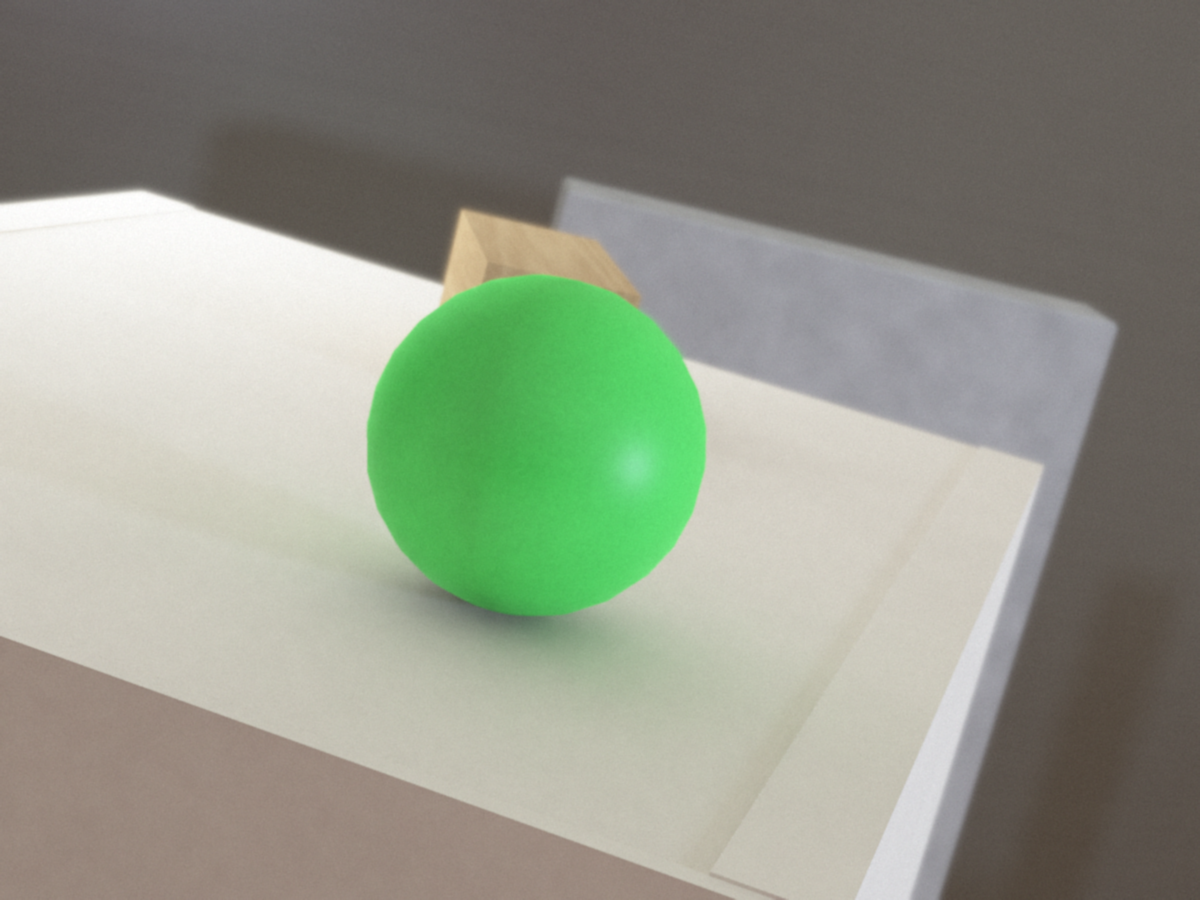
Depth to the ball at 536,445, please.
Options: 8.3 centimeters | 28.2 centimeters | 15.3 centimeters | 51.8 centimeters
28.2 centimeters
Report the depth value at point 739,364.
Options: 123.6 centimeters | 63.4 centimeters | 241.1 centimeters
241.1 centimeters
Calculate the distance from the ball at 536,445 to point 739,364.
Options: 304.6 centimeters | 434.0 centimeters | 213.8 centimeters
213.8 centimeters
Estimate, in the real 3D scene, the distance from point 0,837 to point 1071,334.
Options: 116.9 centimeters | 225.7 centimeters | 60.5 centimeters
225.7 centimeters
Tell me how far into the scene point 156,481 sits, measured from the camera.
Options: 15.8 centimeters | 67.8 centimeters | 7.6 centimeters | 32.7 centimeters
32.7 centimeters
